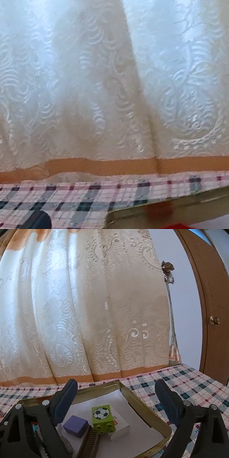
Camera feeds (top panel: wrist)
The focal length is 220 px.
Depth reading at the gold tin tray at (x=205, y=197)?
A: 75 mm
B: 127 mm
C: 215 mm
C
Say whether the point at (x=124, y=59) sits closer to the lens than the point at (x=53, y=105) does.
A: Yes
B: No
A
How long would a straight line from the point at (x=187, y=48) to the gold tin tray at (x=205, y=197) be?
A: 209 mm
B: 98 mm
A
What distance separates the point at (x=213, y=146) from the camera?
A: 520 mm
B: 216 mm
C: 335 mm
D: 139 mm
C
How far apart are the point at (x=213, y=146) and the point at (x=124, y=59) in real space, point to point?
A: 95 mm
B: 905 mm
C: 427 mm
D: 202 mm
D
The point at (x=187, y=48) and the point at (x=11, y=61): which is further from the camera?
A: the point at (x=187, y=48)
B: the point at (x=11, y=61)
B
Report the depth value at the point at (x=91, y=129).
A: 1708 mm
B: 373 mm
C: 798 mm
B
